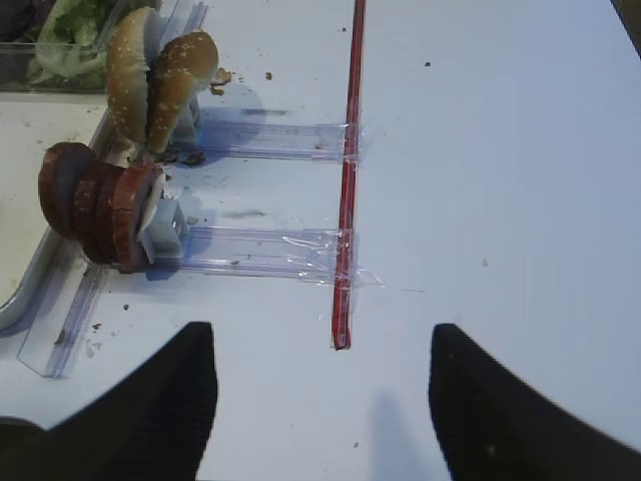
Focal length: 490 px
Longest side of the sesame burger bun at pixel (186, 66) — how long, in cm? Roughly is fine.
8 cm
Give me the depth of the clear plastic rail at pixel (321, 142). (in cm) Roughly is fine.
40 cm
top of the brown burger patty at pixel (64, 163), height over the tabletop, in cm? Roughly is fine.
8 cm
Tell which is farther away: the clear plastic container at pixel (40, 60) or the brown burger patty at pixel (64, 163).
the clear plastic container
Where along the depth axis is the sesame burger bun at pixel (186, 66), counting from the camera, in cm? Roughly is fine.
33 cm
